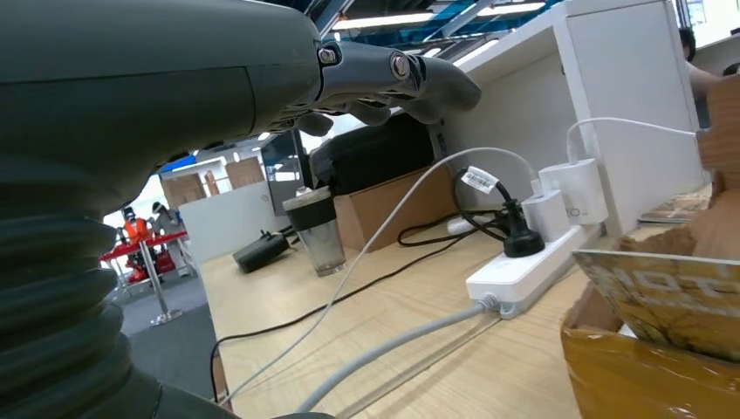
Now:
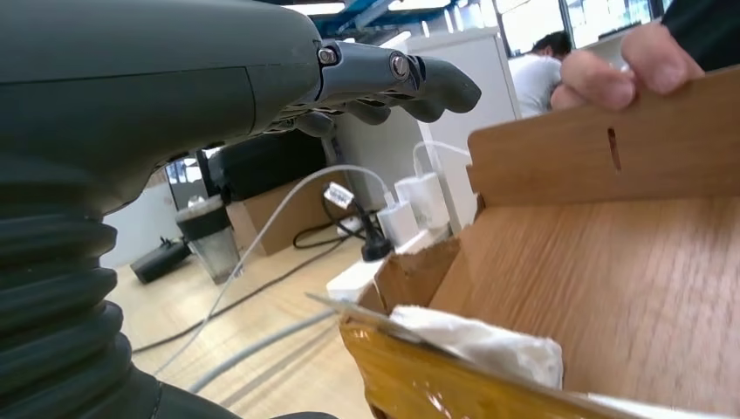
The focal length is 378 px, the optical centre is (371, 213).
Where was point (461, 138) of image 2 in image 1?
[622, 119]
